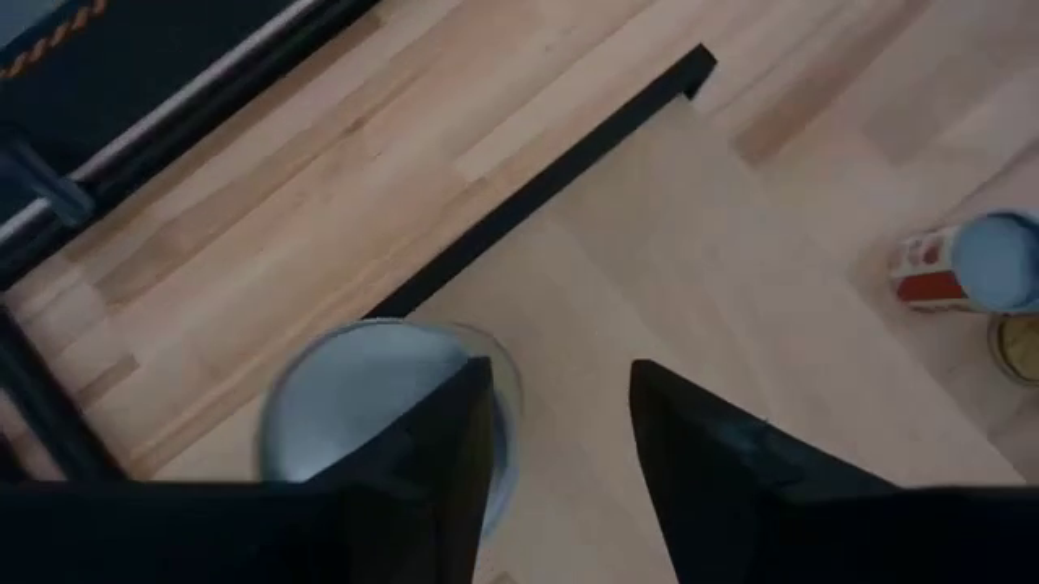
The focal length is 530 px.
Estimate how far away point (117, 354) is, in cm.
38.4
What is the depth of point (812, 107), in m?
0.383
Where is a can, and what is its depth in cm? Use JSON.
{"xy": [965, 266], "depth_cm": 32.1}
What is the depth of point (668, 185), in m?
0.234
